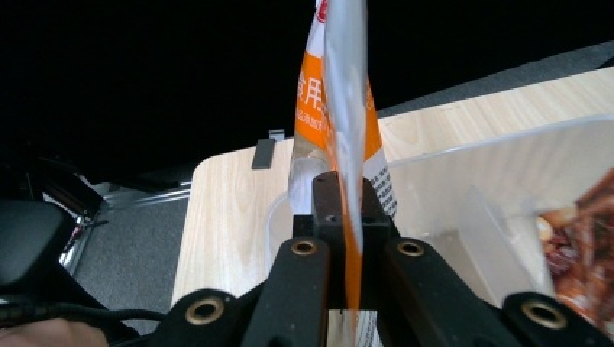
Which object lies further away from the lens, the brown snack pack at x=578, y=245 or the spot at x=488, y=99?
spot at x=488, y=99
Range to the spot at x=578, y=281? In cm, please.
20.1
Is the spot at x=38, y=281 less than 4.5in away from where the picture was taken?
No.
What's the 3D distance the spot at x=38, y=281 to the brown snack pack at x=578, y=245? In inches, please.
16.9
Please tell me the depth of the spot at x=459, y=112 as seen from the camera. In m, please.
0.343
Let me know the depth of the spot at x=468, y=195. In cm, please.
22.7
